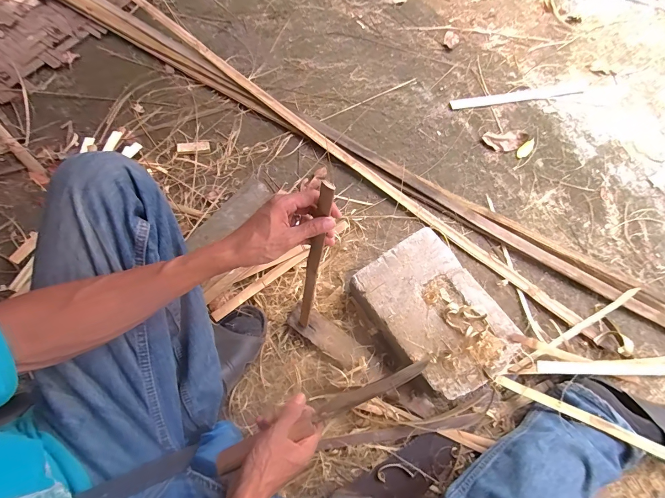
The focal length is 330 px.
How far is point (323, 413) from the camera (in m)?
0.438
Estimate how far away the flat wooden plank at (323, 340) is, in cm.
64.9
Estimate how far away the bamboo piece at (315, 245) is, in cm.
51.2
